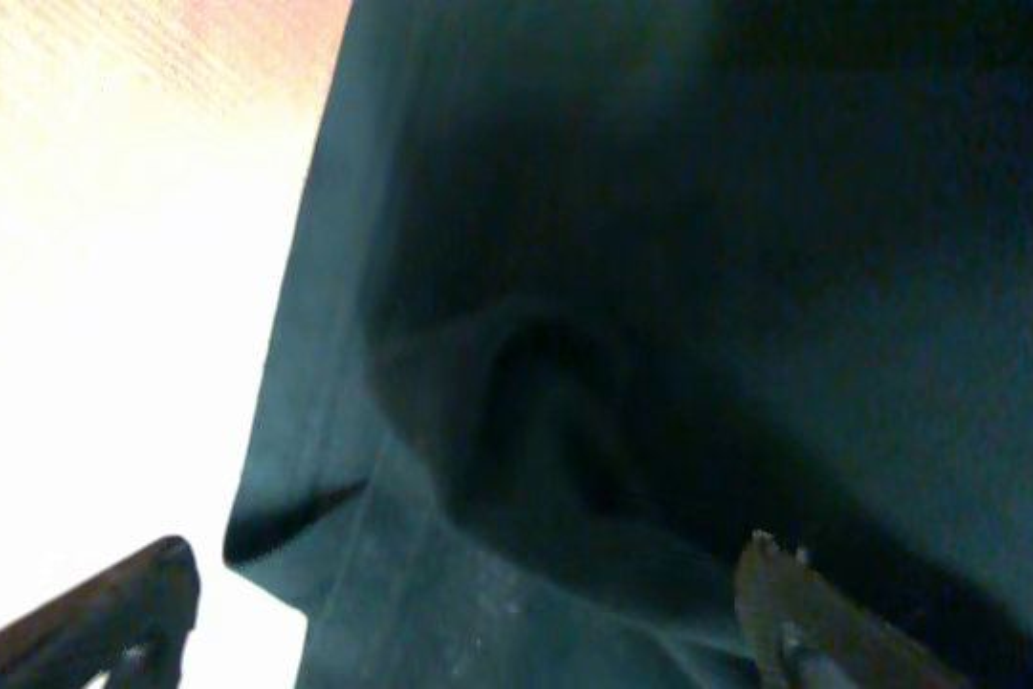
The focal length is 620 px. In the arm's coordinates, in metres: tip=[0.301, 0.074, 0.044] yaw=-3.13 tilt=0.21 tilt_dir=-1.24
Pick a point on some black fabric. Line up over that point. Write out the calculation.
Black fabric: pixel (678, 318)
Going straight down, the gripper lands at: (482, 430)
Gap right in the image ~ 0.042 m
Gap up in the image ~ 0.030 m
Image right, in the arm's axes = (cos(yaw), sin(yaw)) = (cos(-3.13), sin(-3.13)) = (-1.000, -0.012)
Image up, in the arm's axes = (-sin(yaw), cos(yaw)) = (0.012, -1.000)
Move = gap right * image right + gap up * image up = 0.042 * (-1.000, -0.012) + 0.030 * (0.012, -1.000) = (-0.042, -0.031) m
New position = tip + move = (0.301, 0.074) + (-0.042, -0.031) = (0.259, 0.043) m
Distance to move = sqrt((-0.042)**2 + (-0.031)**2) = 0.052 m
Already lined up (within 0.02 m)? 0.052 >= 0.02, so no
